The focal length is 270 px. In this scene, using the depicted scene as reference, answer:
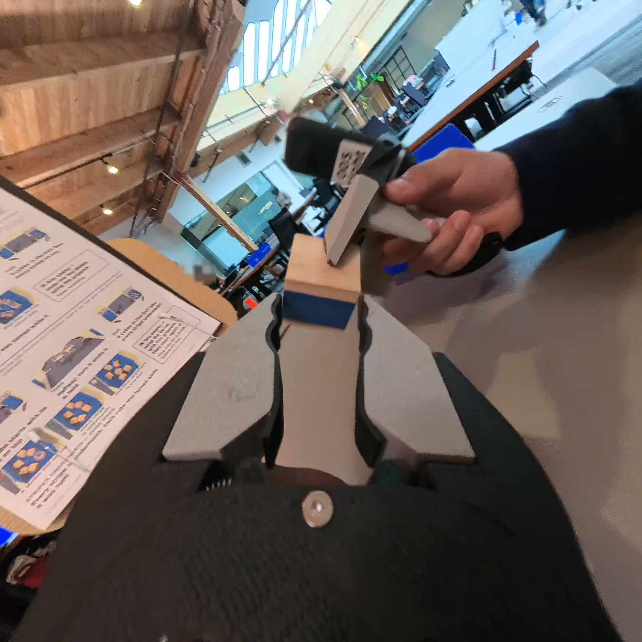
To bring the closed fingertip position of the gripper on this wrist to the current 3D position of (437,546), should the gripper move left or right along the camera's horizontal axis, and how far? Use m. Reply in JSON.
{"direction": "right", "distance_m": 0.020}

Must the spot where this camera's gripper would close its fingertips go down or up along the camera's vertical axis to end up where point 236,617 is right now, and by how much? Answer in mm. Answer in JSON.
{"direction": "down", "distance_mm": 57}

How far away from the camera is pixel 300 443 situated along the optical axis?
30.0 centimetres

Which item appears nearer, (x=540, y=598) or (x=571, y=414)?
(x=540, y=598)

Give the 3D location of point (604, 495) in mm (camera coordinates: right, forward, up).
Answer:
(129, 123, -80)

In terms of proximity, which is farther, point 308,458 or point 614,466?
point 308,458

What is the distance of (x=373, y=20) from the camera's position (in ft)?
16.088

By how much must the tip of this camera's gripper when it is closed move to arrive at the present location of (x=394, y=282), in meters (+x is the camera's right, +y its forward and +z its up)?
(0.113, 0.260, 0.045)

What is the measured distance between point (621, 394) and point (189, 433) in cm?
20.7

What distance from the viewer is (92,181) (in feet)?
14.935

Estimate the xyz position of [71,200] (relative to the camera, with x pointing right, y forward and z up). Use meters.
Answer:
(-4.014, 4.326, 1.931)

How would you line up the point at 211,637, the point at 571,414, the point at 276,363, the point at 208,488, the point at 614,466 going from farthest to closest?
1. the point at 571,414
2. the point at 614,466
3. the point at 276,363
4. the point at 208,488
5. the point at 211,637

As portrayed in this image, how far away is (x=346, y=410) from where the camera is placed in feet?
0.936

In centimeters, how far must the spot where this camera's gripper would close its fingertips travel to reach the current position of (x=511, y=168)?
18.2

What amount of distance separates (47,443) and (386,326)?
404 mm

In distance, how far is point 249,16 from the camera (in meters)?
2.917

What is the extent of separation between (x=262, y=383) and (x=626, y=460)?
0.565 feet

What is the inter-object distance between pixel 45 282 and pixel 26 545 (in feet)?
7.048

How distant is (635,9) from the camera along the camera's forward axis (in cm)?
252.4

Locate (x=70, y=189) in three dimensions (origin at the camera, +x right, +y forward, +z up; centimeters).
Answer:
(-397.4, 427.1, 209.2)

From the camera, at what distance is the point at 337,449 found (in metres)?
0.256

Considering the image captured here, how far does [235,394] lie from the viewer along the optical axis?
0.254 ft

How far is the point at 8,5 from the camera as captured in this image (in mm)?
2116

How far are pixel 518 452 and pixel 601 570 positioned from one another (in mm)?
108

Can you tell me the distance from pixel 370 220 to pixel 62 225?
18.64 inches

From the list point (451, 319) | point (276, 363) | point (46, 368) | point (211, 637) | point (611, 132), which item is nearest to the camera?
point (211, 637)

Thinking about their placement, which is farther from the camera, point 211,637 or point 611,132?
point 611,132
